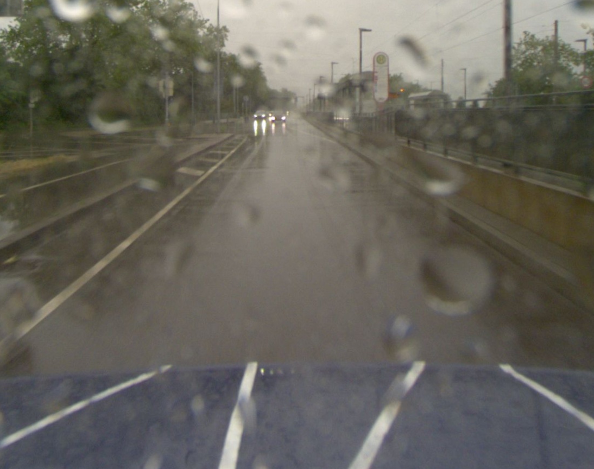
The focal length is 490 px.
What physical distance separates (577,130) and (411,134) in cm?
682

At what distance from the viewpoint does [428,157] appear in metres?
9.69

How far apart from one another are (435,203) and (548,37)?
205 ft

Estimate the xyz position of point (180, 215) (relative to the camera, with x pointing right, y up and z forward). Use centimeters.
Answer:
(-193, 31, 810)

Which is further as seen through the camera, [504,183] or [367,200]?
[367,200]

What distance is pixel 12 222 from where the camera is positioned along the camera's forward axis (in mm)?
6954

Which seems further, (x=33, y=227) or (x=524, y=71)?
(x=524, y=71)

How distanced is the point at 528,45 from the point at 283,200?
59.7m

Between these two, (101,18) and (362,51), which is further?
(101,18)

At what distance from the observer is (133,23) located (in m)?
35.3

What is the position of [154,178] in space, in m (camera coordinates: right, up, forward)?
(-3.48, 1.33, 11.75)

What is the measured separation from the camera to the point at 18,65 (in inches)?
1358

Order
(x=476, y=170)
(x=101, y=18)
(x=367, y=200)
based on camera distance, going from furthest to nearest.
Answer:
(x=101, y=18), (x=367, y=200), (x=476, y=170)

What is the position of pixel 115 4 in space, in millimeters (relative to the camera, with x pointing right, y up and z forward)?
(-16882, 20957, 41153)

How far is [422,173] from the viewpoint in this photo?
10090 millimetres

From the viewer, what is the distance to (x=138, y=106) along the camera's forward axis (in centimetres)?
4874

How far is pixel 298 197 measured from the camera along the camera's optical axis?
30.1 feet

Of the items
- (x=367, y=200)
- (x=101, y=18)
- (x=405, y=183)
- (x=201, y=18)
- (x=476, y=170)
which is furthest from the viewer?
(x=201, y=18)

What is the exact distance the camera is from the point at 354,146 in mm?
19016

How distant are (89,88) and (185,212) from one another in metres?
36.8

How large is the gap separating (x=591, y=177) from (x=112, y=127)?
4266 cm

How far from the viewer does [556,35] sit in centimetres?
5890

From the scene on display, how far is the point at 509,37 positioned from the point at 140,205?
663 centimetres
